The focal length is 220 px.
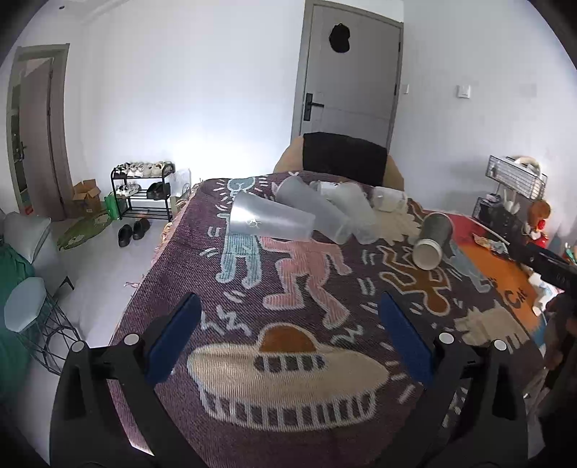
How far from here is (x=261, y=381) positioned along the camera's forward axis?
0.654 feet

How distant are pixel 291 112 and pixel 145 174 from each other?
136.2 cm

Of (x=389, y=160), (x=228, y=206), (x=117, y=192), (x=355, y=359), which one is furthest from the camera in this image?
(x=117, y=192)

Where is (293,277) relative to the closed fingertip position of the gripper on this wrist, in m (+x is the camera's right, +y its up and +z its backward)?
(0.008, -0.041, -0.222)

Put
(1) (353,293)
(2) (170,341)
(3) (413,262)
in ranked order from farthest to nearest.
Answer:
(3) (413,262), (1) (353,293), (2) (170,341)

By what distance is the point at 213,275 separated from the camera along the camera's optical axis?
13.24 inches

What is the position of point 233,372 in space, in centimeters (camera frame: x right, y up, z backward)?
(-6.0, -15.8, -20.4)

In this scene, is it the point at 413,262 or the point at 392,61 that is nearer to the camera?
the point at 413,262

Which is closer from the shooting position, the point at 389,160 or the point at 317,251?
the point at 317,251

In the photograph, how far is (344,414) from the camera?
0.553ft

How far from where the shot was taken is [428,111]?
1.182 metres

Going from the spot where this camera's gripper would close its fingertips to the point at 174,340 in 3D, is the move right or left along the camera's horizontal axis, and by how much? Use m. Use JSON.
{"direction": "left", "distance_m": 0.048}

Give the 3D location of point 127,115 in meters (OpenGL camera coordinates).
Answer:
(-1.531, 1.104, -1.485)

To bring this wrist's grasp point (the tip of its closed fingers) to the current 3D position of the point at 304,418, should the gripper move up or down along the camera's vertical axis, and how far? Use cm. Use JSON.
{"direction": "down", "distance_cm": 15.7}

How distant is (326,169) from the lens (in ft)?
2.486

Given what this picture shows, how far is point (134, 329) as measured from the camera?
20.0 cm

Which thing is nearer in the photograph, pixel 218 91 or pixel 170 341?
pixel 170 341

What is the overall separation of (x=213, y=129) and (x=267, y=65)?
2.352ft

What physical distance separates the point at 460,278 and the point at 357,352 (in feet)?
1.056

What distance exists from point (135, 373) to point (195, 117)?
2.022m

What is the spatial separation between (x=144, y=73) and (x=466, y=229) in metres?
2.505

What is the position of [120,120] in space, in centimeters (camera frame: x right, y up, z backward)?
(-162.6, 107.9, -149.1)

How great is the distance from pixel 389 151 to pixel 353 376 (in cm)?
206.0

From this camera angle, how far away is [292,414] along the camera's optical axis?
0.170 meters

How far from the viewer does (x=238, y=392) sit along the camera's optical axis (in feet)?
0.610

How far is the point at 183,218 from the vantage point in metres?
0.442

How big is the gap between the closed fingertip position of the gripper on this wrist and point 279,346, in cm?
15.5
